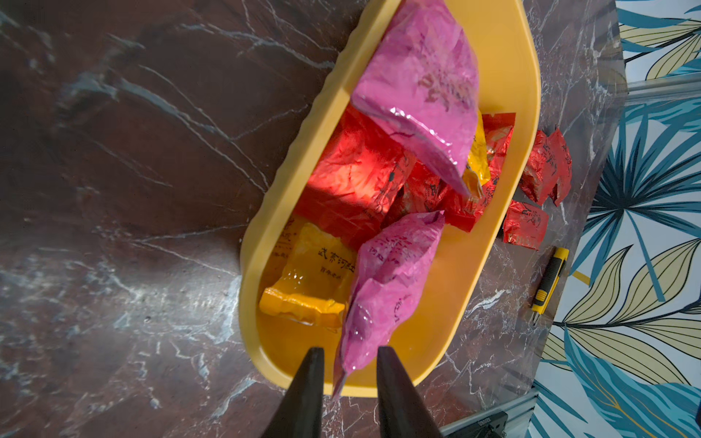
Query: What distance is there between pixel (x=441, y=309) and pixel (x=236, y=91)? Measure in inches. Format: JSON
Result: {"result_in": 7.8}
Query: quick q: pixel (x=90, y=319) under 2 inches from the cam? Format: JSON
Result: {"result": false}
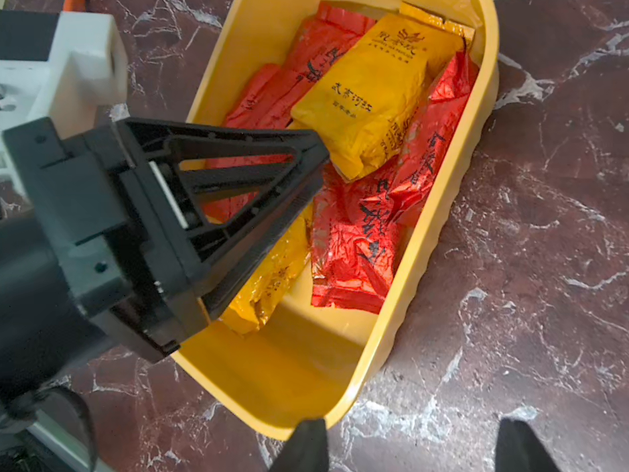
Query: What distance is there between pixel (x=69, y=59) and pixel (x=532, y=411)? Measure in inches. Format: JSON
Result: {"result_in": 10.7}
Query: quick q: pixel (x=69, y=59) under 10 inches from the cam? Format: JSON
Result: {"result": true}
